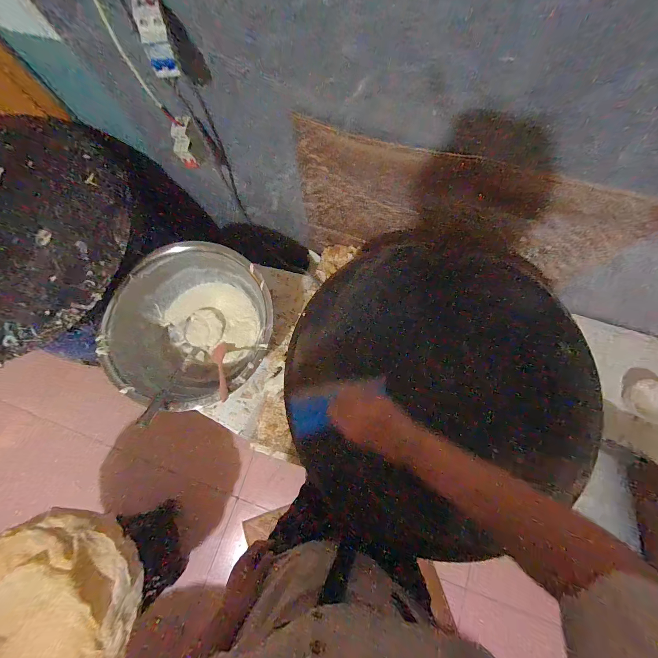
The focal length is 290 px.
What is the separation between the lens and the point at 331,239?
33.46 inches

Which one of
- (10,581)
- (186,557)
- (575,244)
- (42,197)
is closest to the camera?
(42,197)

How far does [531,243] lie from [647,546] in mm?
615

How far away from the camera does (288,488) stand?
1.184m

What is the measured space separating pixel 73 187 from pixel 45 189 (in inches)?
1.83

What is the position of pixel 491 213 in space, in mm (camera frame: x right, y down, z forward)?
(310, -220, 550)

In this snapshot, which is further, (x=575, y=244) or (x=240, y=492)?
(x=240, y=492)

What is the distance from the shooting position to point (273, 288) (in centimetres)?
80.8

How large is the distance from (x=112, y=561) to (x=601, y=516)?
111.8cm

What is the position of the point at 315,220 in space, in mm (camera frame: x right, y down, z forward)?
(-38, -297, 786)

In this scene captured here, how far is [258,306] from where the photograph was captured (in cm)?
76.2

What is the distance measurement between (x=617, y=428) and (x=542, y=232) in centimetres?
55.0

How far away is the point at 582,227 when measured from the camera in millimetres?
522

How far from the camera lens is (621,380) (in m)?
0.720

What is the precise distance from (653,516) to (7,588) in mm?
1378

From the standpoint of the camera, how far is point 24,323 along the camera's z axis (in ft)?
1.799

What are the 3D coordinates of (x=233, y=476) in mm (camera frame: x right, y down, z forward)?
(-382, 594, 1154)

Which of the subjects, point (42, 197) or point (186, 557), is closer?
point (42, 197)

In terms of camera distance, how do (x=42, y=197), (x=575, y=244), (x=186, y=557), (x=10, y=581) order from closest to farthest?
(x=42, y=197) → (x=575, y=244) → (x=10, y=581) → (x=186, y=557)

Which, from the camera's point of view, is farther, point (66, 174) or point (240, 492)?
point (240, 492)

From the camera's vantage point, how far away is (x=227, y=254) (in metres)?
0.736

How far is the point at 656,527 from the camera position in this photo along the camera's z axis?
1.767ft

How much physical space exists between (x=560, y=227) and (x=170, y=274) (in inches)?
33.25
